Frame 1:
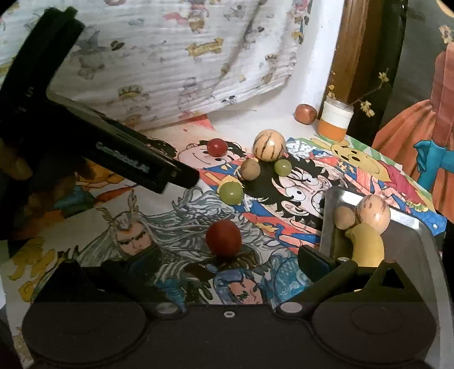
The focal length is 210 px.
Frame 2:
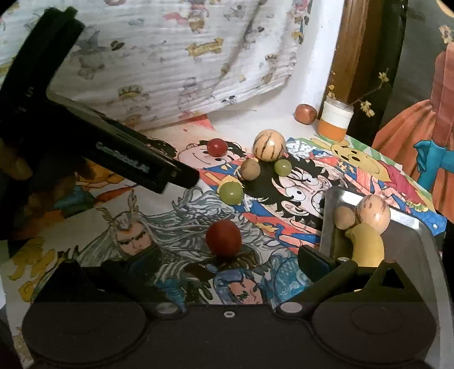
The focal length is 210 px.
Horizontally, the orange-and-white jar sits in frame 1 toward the right.
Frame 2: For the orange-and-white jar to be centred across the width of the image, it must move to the left.
